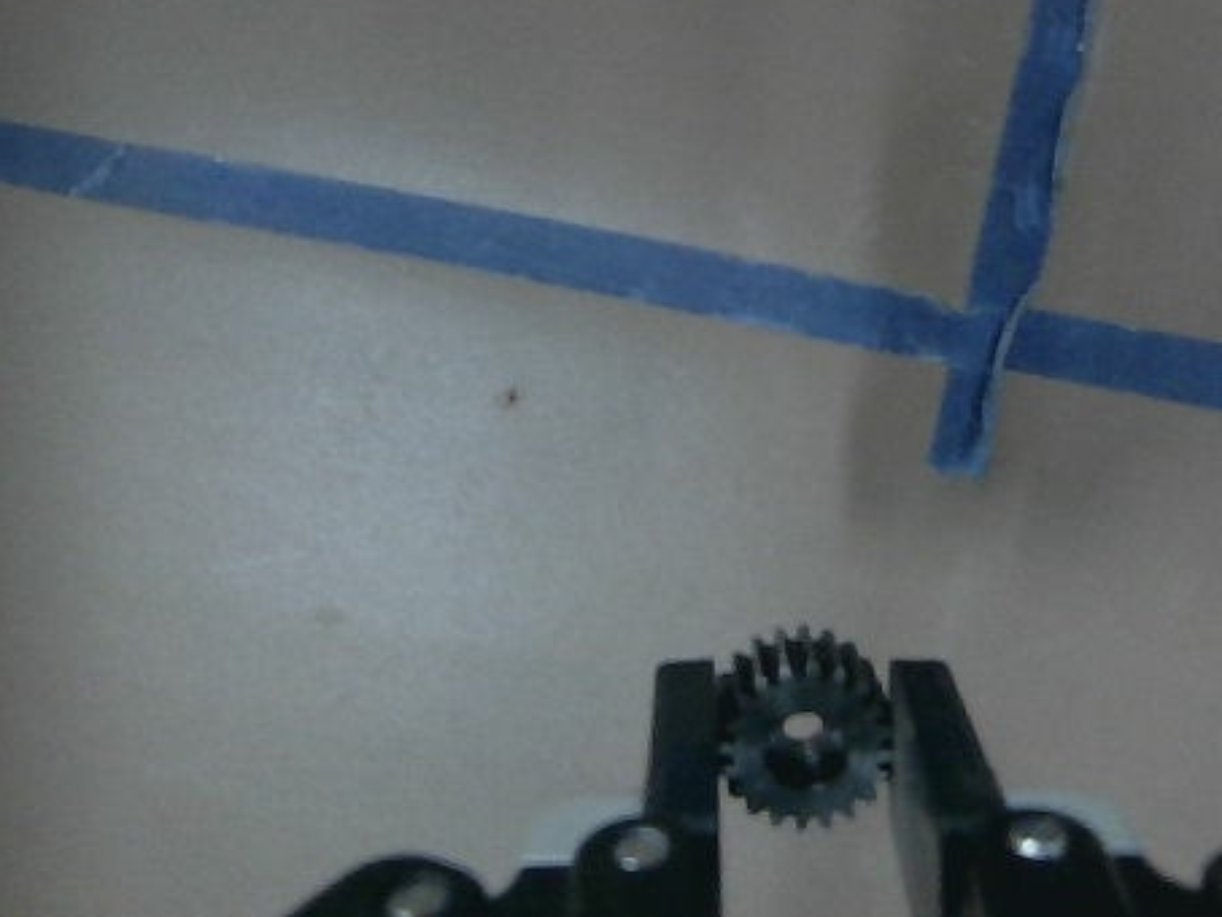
How far should the jaws open to grab the toothed twin gear located at (802, 699)? Round it. Write numbers in words.
Two centimetres

Need depth of the toothed twin gear located at (802, 699) from the camera. Round it. Write numbers in words.
Fourteen centimetres

